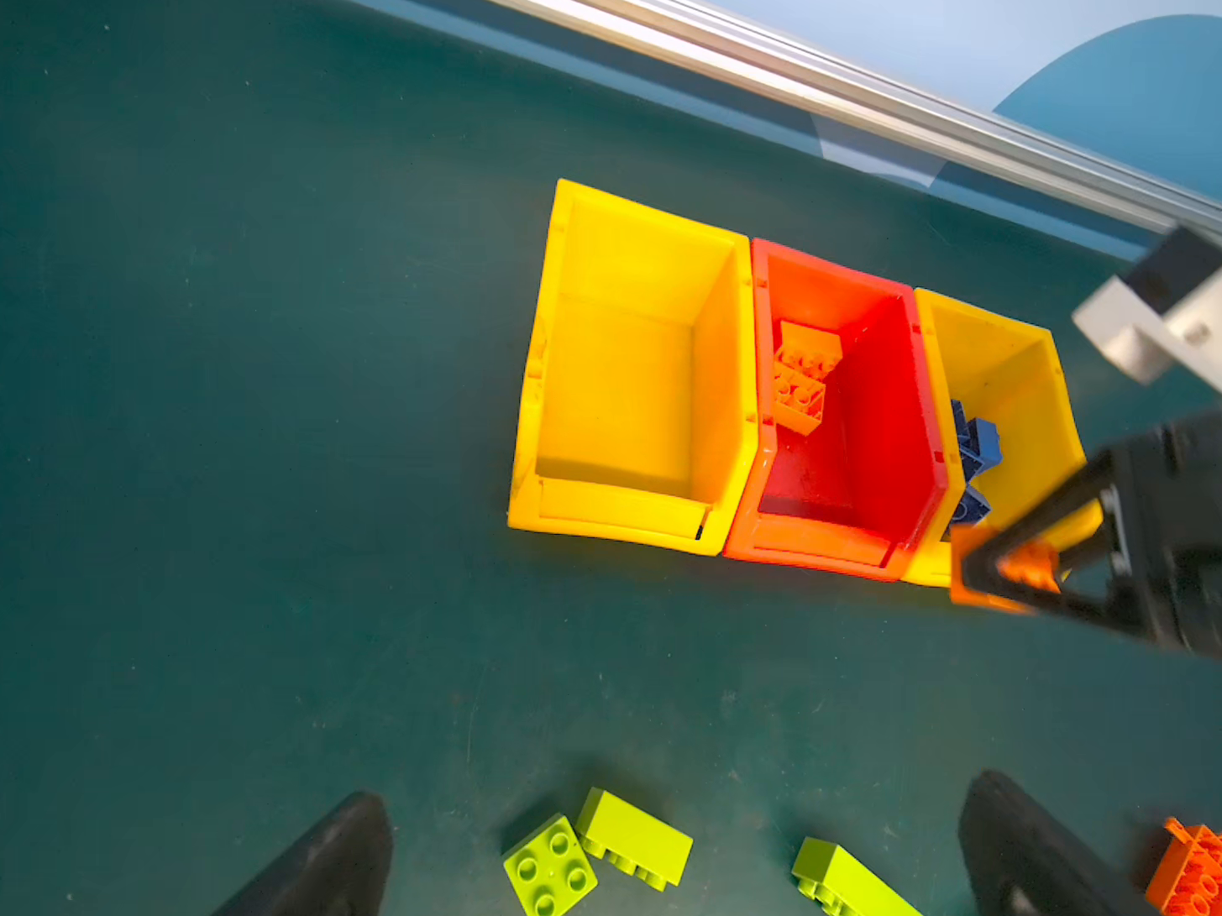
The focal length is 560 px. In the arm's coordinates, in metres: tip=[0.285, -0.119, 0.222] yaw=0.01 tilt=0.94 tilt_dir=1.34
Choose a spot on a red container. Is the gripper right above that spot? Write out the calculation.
Red container: pixel (846, 487)
Where the gripper would land: (521, 775)
Gap right in the picture ≈ 0.207 m
Gap up in the picture ≈ 0.168 m
Picture right, in the arm's axes = (cos(yaw), sin(yaw)) = (cos(0.01), sin(0.01)) = (1.000, 0.010)
Picture up, in the arm's axes = (-sin(yaw), cos(yaw)) = (-0.010, 1.000)
Move = gap right × picture right + gap up × picture up = 0.207 × (1.000, 0.010) + 0.168 × (-0.010, 1.000) = (0.205, 0.170) m
Goal = tip + move = (0.285, -0.119) + (0.205, 0.170) = (0.490, 0.051) m
Distance to move = √(0.205² + 0.170²) = 0.266 m
Lined up (within 0.02 m)? 0.266 ≥ 0.02, so no
